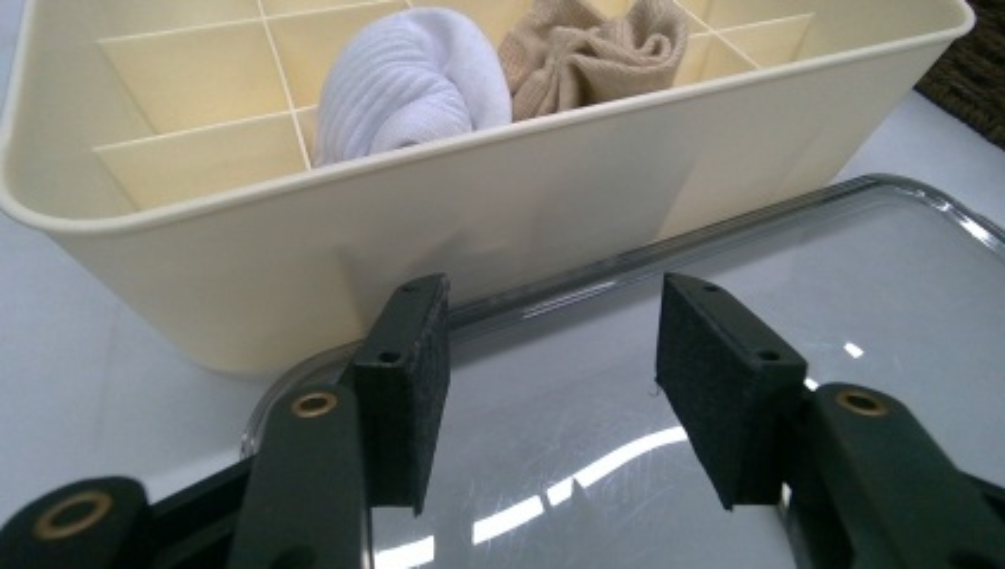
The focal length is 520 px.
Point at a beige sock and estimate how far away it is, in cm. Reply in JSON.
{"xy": [581, 58], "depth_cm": 14.5}
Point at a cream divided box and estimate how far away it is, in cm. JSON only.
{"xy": [257, 247], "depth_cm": 11.8}
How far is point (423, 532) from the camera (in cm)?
13.8
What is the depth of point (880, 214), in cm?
22.5
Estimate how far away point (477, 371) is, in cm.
16.8
